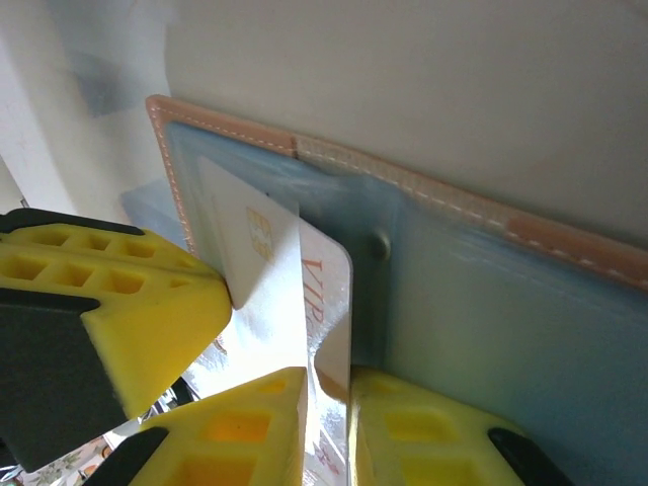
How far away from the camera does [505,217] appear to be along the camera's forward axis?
5.5 cm

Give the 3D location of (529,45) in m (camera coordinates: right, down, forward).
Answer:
(0.024, -0.023, 0.045)

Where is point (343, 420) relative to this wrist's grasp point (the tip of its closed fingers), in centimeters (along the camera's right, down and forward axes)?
(0.4, 1.0, 0.4)

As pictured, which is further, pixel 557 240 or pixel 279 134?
pixel 279 134

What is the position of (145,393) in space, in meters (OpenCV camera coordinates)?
(-0.047, 0.040, 0.104)

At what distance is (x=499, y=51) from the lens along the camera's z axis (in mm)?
47

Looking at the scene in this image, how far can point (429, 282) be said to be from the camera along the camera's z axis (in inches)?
2.65

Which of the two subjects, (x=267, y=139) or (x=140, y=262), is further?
(x=140, y=262)

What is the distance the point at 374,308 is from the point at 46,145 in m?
0.279

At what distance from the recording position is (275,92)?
0.079 metres

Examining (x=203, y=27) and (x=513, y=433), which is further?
(x=203, y=27)

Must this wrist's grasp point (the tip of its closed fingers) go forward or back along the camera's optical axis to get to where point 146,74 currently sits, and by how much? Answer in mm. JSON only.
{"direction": "forward", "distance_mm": 20}

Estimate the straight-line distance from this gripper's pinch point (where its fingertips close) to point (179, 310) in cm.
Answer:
4.5

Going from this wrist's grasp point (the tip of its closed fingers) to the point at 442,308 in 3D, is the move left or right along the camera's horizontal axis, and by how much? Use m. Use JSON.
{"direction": "right", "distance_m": 0.019}

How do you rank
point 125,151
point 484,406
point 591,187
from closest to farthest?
point 591,187, point 484,406, point 125,151

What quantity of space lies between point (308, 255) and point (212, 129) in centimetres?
4.1

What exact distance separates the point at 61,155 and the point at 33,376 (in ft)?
0.651

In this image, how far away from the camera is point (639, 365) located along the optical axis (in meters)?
0.051

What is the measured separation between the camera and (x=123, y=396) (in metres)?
0.101

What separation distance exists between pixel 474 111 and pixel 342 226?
32 mm

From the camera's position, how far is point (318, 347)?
9.4 cm

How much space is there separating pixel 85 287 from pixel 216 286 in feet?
0.111

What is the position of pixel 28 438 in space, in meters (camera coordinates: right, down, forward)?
(-0.075, 0.050, 0.100)

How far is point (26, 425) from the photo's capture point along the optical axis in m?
0.099

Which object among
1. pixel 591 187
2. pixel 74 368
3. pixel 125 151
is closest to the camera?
pixel 591 187

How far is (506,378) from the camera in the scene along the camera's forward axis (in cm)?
6.5
